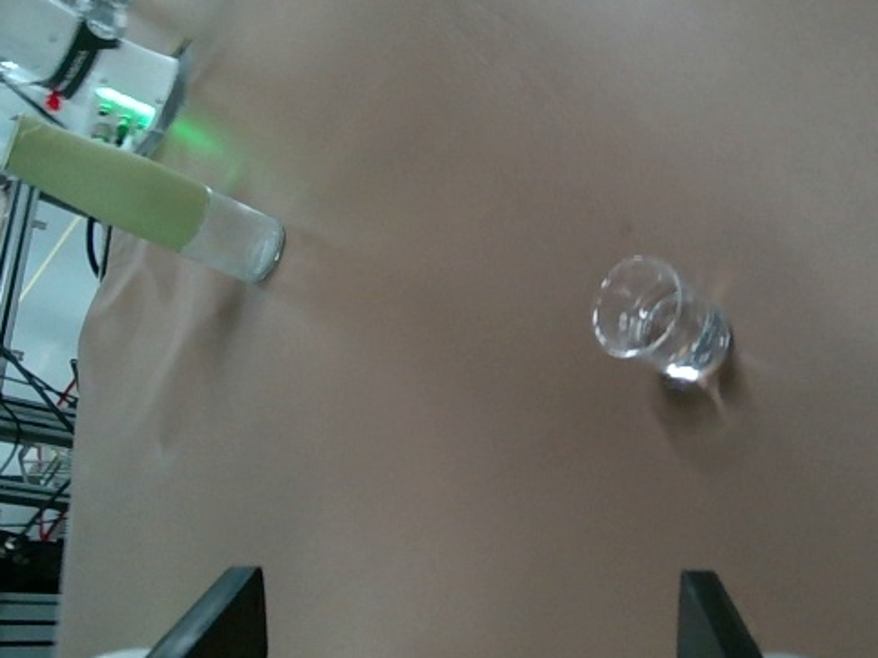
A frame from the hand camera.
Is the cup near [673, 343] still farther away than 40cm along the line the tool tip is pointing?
No.

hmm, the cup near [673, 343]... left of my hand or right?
right

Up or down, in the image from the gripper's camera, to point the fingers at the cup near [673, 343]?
up

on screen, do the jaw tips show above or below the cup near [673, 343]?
Below.

